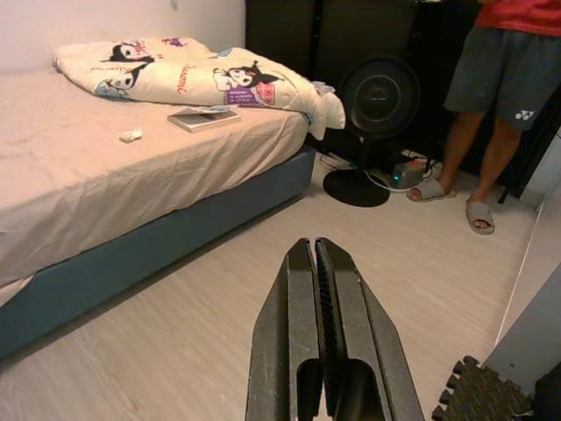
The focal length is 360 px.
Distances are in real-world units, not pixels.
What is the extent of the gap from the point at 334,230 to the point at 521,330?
0.704m

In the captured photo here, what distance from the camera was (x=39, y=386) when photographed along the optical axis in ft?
2.796

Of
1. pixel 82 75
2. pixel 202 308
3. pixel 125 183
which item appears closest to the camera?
pixel 125 183

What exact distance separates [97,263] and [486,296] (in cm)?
121.2

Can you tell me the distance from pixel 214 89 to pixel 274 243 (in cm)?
59.1

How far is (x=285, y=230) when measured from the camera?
4.592ft

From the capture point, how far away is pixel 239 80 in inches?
49.69

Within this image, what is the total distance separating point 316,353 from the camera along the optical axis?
0.225 ft

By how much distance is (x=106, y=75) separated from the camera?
4.176 ft

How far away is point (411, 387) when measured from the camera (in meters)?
0.066

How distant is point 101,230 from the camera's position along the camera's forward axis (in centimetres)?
89.1

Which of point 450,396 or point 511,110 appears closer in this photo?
point 450,396

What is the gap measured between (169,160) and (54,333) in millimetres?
561

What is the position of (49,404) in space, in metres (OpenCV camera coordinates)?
(-0.530, 0.454, 0.820)

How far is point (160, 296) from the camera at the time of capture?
42.85 inches

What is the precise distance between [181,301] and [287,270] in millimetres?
1069

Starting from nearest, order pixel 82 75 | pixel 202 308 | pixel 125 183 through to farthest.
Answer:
pixel 125 183 < pixel 202 308 < pixel 82 75

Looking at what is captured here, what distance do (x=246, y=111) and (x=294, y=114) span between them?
181 mm

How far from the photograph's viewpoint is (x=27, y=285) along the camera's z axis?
80.5cm

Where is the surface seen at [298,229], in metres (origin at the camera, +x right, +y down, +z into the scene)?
(0.071, 0.089, 1.412)

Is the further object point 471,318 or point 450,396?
point 471,318

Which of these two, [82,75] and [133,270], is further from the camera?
[82,75]

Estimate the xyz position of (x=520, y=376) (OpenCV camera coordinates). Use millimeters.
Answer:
(617, 437, 917)
